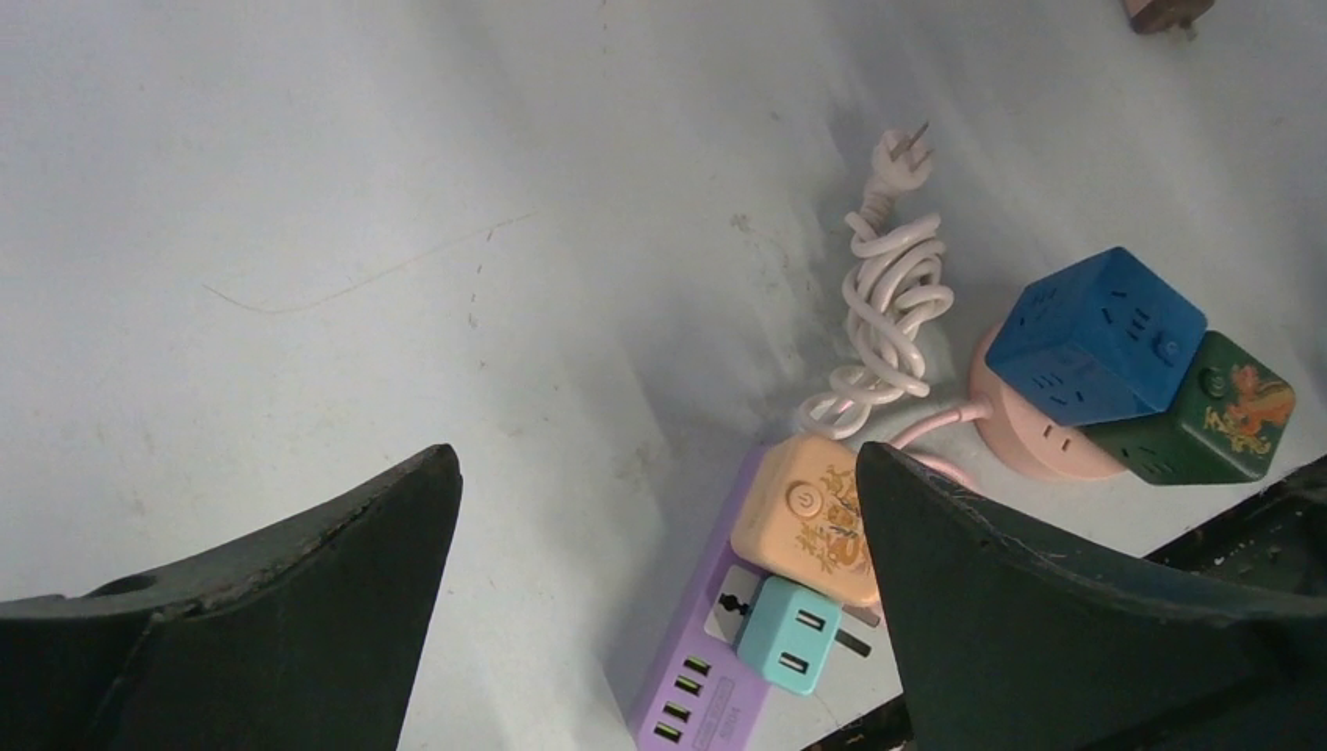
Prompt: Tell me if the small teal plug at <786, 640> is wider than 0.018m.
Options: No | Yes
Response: Yes

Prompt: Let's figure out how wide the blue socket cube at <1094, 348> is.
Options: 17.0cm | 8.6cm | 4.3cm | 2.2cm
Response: 8.6cm

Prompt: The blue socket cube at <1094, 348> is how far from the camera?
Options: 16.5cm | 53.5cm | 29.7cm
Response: 29.7cm

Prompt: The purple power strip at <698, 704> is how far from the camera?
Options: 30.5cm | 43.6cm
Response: 30.5cm

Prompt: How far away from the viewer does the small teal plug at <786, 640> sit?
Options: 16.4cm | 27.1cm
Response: 27.1cm

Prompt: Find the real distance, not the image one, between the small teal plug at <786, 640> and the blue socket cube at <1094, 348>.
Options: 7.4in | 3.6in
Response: 7.4in

